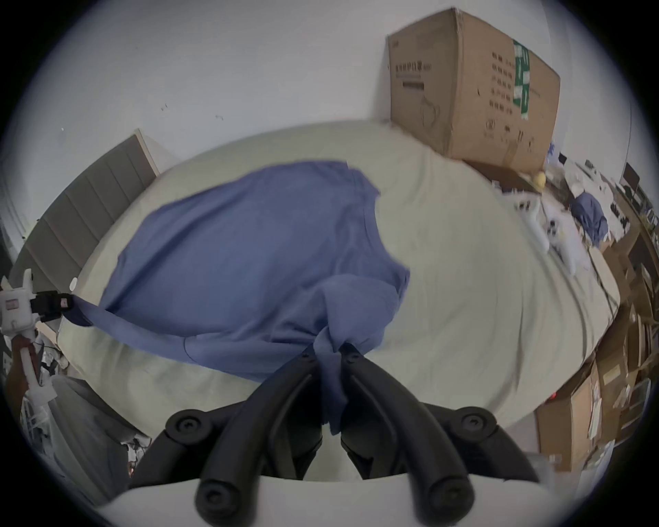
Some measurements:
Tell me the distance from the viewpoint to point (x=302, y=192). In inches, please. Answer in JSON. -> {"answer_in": 13.9}
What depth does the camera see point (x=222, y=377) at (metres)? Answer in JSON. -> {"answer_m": 0.172}
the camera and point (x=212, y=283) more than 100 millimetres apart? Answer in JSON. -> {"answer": true}
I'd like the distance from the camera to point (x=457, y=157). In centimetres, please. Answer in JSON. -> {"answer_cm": 46.2}
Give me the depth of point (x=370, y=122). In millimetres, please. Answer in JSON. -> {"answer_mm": 778}
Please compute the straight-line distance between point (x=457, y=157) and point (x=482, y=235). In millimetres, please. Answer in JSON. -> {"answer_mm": 377}
